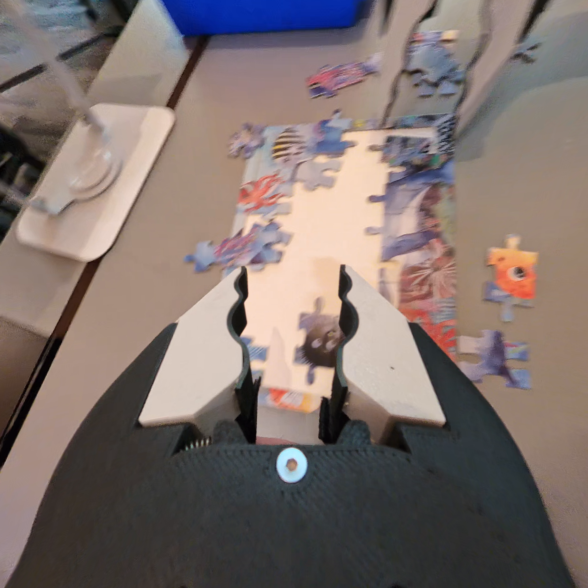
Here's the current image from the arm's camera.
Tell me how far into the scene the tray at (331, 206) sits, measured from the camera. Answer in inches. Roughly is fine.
around 10 inches
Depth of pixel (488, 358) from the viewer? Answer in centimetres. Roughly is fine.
around 19 centimetres
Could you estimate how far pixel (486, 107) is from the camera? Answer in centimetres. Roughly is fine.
around 25 centimetres
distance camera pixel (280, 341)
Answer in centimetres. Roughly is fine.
around 23 centimetres
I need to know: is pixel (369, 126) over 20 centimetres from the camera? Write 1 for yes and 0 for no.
1
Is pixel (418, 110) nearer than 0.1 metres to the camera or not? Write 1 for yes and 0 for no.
0
